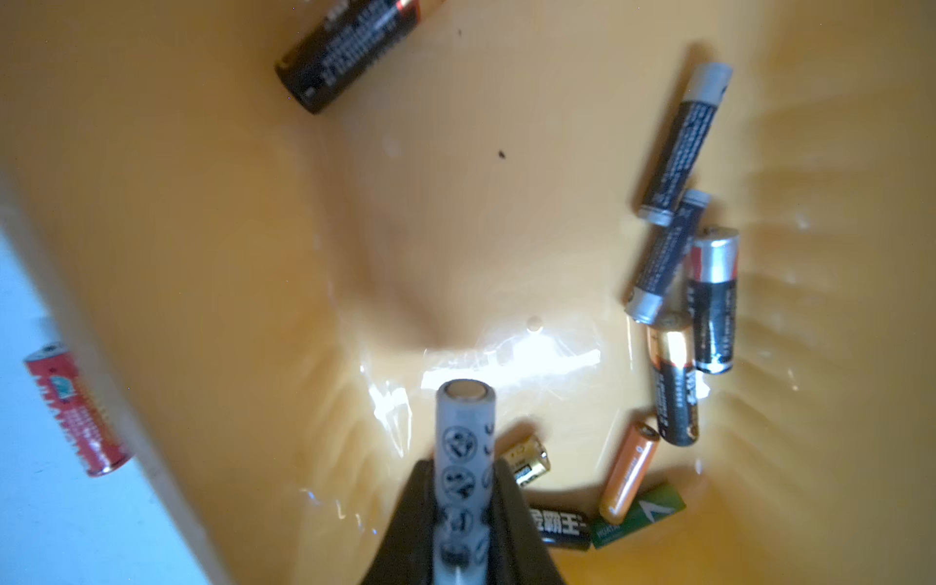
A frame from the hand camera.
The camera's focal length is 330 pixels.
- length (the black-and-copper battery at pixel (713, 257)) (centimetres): 4.8
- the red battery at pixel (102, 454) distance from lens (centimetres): 12.1
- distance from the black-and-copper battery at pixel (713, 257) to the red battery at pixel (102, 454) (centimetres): 22.3
